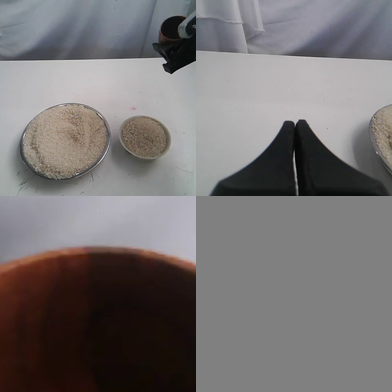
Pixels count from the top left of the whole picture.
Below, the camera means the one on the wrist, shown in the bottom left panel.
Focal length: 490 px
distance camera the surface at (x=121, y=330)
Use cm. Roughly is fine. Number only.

12

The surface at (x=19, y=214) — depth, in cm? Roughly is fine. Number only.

73

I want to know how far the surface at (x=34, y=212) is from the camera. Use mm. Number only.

722

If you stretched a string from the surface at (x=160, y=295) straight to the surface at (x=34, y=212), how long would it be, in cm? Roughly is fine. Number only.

63

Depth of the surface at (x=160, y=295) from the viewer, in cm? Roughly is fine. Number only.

11

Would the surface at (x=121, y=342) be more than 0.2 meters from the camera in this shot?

Nope.

